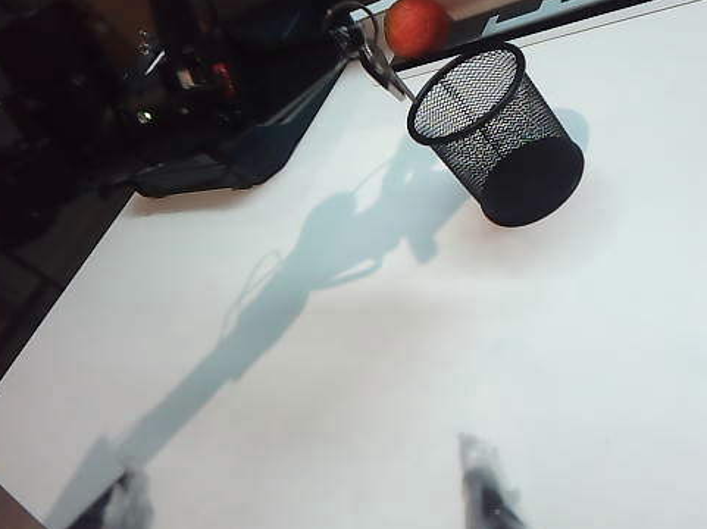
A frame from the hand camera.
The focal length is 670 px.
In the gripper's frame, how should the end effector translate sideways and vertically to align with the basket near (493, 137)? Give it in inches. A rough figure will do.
right 3 / down 4
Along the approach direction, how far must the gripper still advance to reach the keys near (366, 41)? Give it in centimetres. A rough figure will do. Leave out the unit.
34
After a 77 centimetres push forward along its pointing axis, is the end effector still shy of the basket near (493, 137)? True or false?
False
